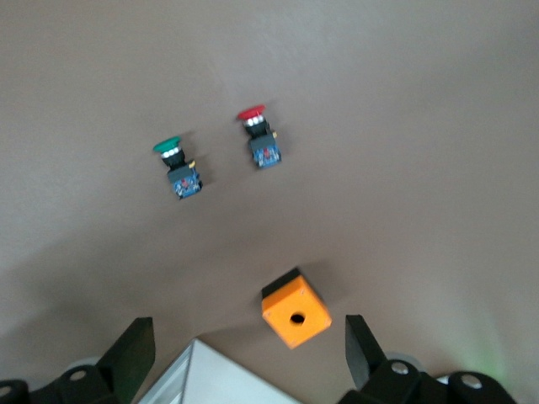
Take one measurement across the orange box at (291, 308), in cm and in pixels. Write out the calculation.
Real size ≈ 9.8 cm
Endpoints: (274, 281), (311, 337)
Size in pixels = sqrt((311 - 274)^2 + (337 - 281)^2) = 67 px
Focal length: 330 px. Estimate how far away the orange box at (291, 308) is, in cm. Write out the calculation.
Depth = focal length * real size / size in pixels = 330 * 9.8 / 67 = 48.3 cm
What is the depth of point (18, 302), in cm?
49.8
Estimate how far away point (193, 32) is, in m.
0.402
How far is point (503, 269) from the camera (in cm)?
53.3
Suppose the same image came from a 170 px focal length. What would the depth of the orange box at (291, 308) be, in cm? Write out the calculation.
Depth = focal length * real size / size in pixels = 170 * 9.8 / 67 = 24.9 cm
